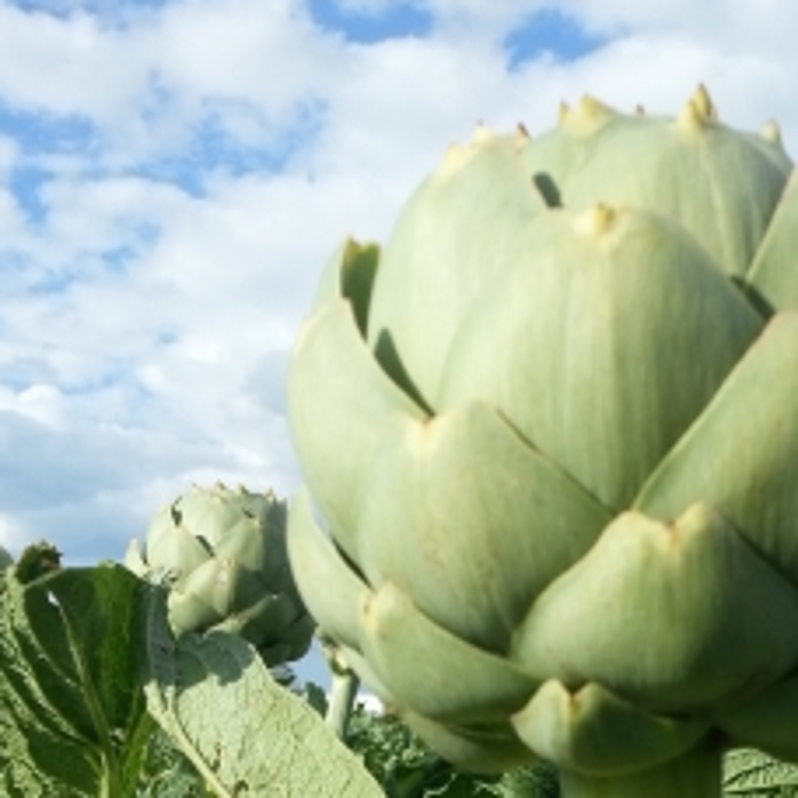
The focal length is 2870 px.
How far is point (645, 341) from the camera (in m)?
0.433
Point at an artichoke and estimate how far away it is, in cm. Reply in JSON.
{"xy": [642, 449], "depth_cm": 43.8}
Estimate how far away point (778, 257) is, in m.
0.444
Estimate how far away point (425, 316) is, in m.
0.456
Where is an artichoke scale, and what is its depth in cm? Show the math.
Location: (600, 344)
Edges: (442, 411), (719, 271)
Apparent size = √((719 - 442)² + (411 - 271)²) = 310 px
True size ≈ 4.7 cm
Depth = focal length × true size / apparent size = 2870 × 4.7 / 310 = 43.5 cm
